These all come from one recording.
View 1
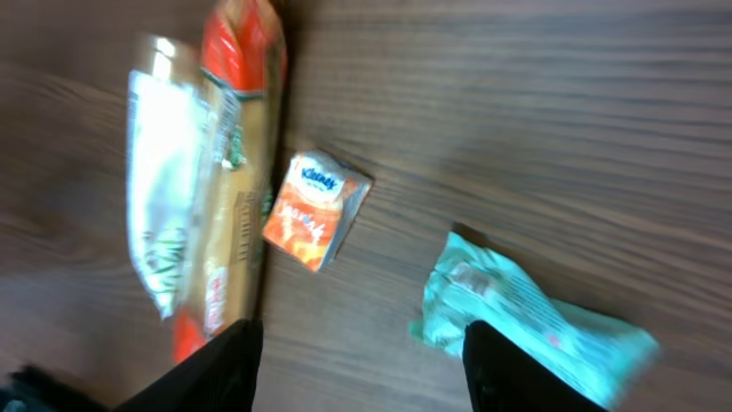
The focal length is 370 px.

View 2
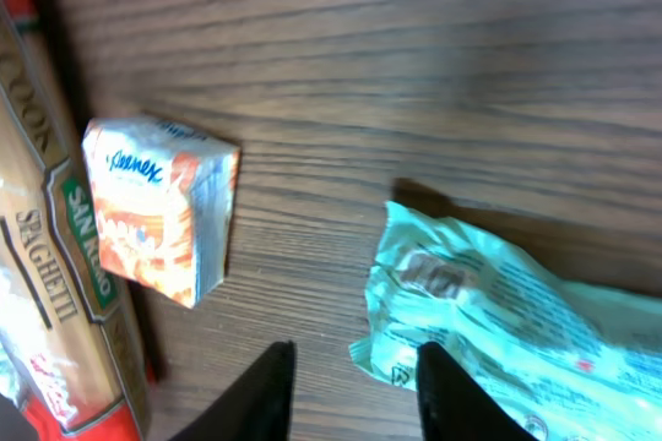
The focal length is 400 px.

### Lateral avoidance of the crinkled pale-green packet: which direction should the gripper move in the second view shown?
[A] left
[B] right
A

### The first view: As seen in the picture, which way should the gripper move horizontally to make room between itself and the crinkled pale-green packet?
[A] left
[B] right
A

